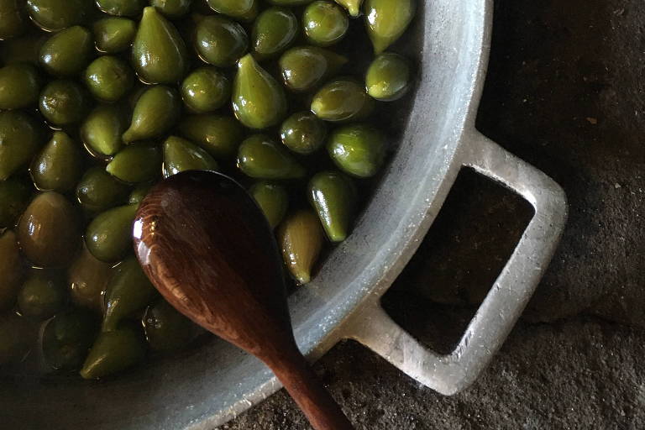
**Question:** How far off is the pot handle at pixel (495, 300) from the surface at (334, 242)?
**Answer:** About 0.134m, straight-line.

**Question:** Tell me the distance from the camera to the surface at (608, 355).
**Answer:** Roughly 0.651m.

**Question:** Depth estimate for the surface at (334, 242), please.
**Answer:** Around 0.648m.

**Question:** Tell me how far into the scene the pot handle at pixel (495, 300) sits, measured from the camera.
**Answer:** 0.556m or so.

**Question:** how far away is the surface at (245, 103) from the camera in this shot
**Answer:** The surface at (245, 103) sits about 0.633m away.

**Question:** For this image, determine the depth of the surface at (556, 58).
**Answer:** Looks like 0.673m.

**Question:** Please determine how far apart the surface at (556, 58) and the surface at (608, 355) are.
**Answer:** That's roughly 0.210m.

